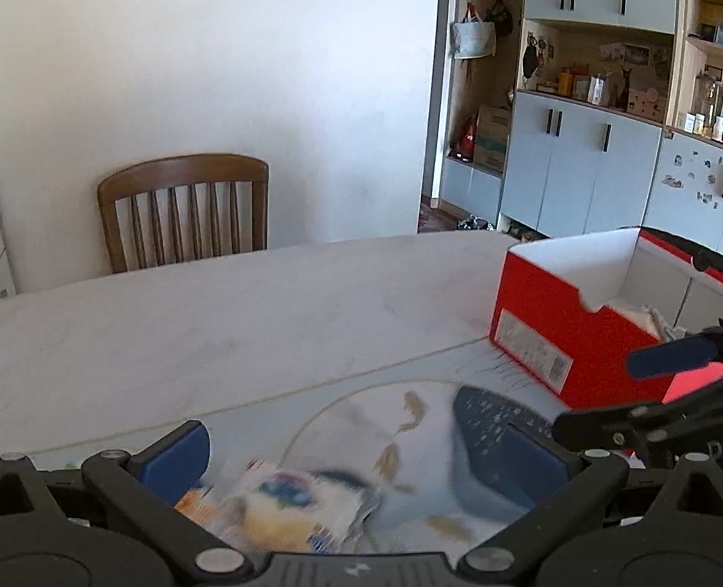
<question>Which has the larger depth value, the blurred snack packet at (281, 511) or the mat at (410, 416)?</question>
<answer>mat</answer>
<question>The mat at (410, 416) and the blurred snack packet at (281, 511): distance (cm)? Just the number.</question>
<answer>16.5</answer>
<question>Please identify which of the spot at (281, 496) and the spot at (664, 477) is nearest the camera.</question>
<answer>spot at (664, 477)</answer>
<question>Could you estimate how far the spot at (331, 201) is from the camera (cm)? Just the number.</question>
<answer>138.5</answer>
